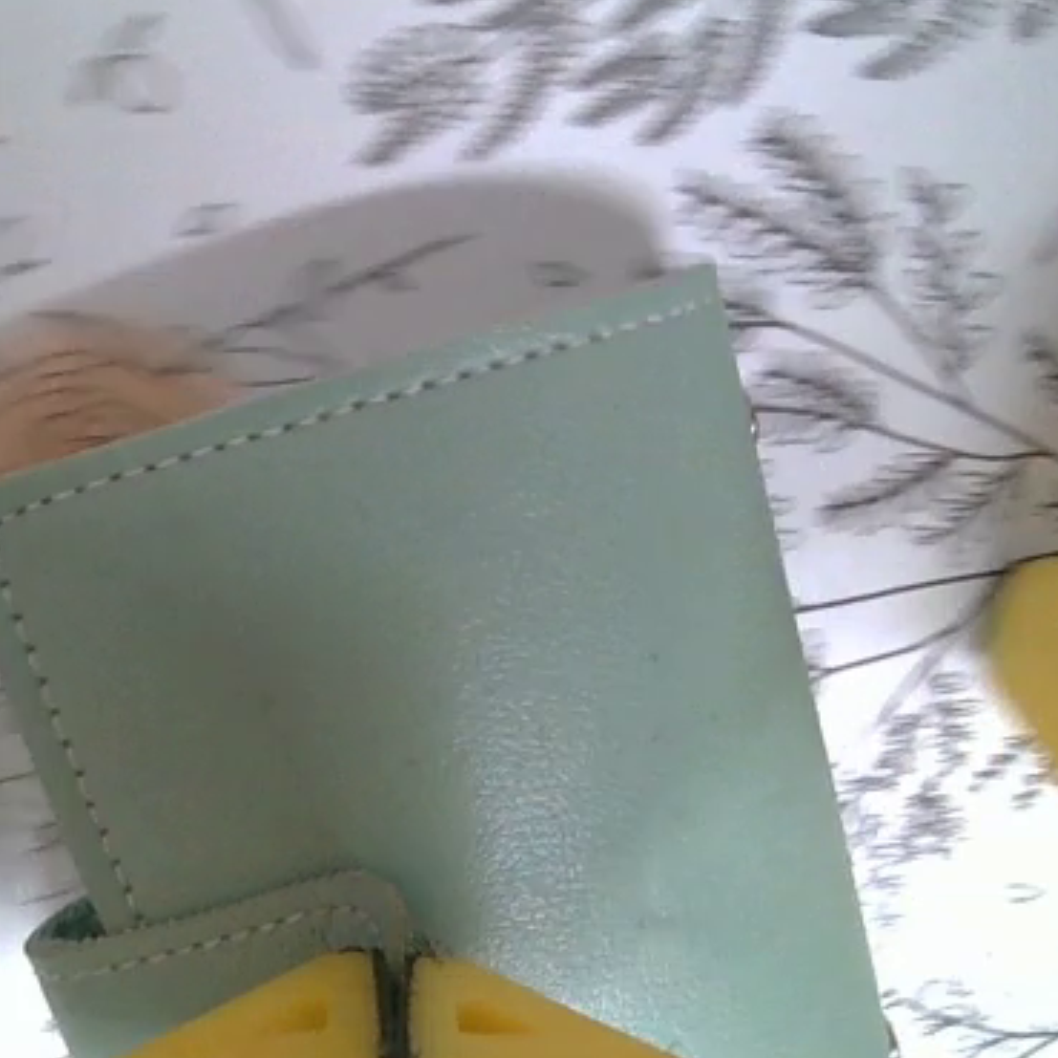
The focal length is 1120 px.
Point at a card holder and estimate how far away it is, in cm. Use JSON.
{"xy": [428, 629], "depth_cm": 9.6}
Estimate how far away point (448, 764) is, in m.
0.098
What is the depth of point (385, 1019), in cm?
8.1
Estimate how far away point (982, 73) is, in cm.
11.9
